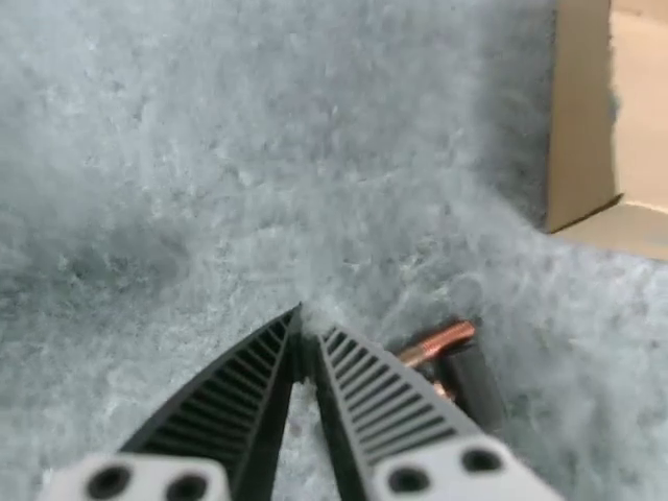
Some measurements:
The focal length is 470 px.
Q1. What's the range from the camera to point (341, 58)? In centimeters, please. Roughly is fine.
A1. 25 cm

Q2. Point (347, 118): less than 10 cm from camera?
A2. No

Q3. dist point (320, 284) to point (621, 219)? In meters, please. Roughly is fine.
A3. 0.13 m

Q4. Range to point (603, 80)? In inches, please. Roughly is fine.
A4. 8 in

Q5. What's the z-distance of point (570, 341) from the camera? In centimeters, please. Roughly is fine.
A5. 22 cm

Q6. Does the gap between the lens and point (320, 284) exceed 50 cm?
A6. No

